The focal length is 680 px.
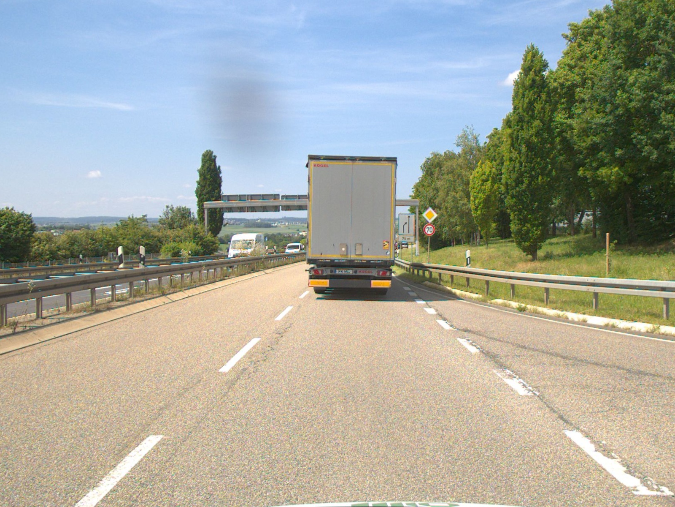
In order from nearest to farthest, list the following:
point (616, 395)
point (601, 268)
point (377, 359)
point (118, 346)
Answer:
1. point (616, 395)
2. point (377, 359)
3. point (118, 346)
4. point (601, 268)

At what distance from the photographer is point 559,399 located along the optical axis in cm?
698

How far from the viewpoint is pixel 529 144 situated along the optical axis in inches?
1257

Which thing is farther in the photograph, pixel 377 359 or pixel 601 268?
pixel 601 268

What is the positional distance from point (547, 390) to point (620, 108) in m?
22.6

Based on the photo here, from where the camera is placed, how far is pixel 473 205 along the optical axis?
52693 millimetres

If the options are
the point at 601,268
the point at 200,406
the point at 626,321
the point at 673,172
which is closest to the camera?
the point at 200,406

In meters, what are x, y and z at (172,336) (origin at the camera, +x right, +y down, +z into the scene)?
(-2.83, 1.35, 11.83)

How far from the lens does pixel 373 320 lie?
14568mm

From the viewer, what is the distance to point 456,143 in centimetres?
6503

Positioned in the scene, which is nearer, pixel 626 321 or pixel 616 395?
pixel 616 395

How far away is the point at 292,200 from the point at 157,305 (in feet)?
206

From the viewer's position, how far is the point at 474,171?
53.1 meters

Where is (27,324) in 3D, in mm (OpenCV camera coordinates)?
(-5497, 1195, 12381)

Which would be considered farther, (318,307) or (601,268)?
(601,268)

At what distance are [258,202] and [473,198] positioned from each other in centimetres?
3409

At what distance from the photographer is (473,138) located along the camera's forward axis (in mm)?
64156

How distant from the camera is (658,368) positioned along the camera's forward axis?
870 centimetres

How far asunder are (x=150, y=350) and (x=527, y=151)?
25.2m

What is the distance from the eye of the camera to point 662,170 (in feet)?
94.3

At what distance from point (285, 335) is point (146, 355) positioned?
112 inches

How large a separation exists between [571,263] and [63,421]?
25970 mm

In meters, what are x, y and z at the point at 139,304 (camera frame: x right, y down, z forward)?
(-4.70, 1.15, 16.42)
